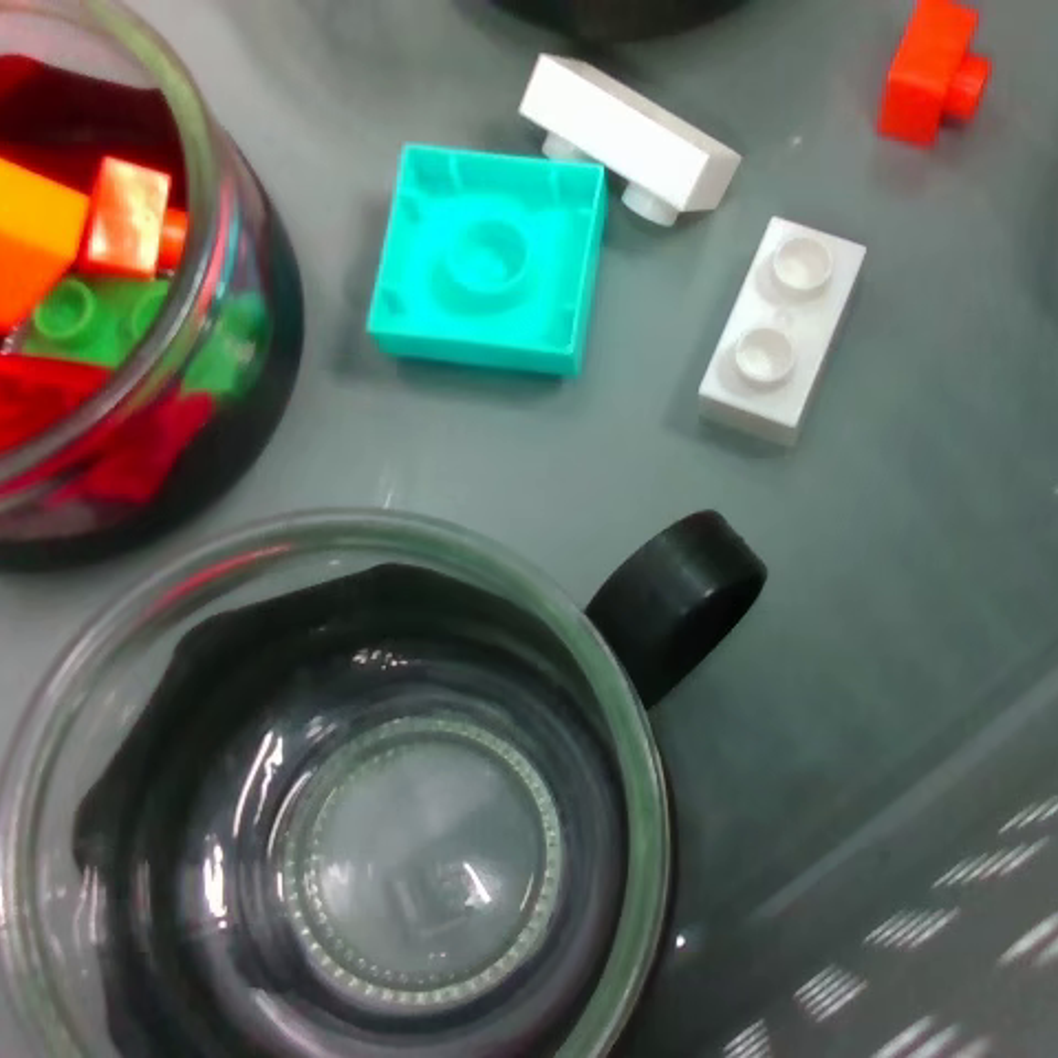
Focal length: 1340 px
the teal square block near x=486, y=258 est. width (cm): 3.3
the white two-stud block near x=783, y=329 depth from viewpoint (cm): 19.9
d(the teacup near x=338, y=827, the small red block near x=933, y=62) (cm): 14.2
